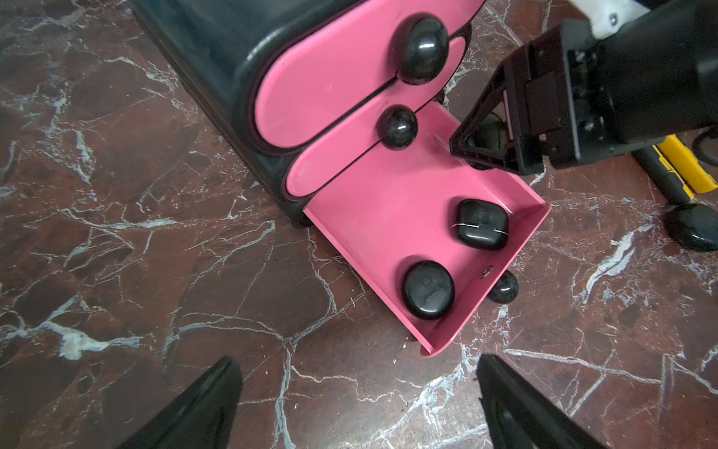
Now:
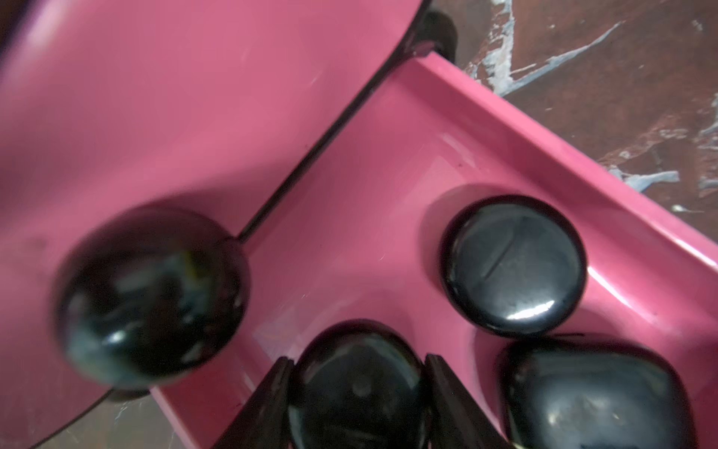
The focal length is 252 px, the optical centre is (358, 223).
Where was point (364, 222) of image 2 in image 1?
[391, 168]
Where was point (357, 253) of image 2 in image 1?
[388, 181]
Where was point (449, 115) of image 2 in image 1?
[430, 131]
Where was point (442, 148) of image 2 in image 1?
[425, 145]
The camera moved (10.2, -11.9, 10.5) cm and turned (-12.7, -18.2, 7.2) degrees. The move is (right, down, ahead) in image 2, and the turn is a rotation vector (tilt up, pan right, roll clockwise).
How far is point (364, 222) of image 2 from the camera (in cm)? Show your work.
In image 1: (391, 168)
Lens distortion: small
Corrected for the turn = (391, 168) rotated by (12.7, 18.2, -7.2) degrees = (473, 86)
Disparity in y = 86 − 222 = -136 px
Pixels from centre = 86 − 223 = -137 px
Depth = (focal length × move down − pixels from centre × move ahead) ÷ disparity = (252 × (-11.9) − (-137) × 10.5) ÷ (-136) = (-2998.8 − (-1438.5)) ÷ (-136) = -1560.3 ÷ (-136) = 11.5 cm
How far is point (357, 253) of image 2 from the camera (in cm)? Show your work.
In image 1: (388, 181)
Lens distortion: small
Corrected for the turn = (388, 181) rotated by (12.7, 18.2, -7.2) degrees = (470, 103)
Disparity in y = 103 − 253 = -150 px
Pixels from centre = 103 − 223 = -120 px
Depth = (focal length × move down − pixels from centre × move ahead) ÷ disparity = (252 × (-11.9) − (-120) × 10.5) ÷ (-150) = (-2998.8 − (-1260)) ÷ (-150) = -1738.8 ÷ (-150) = 11.6 cm
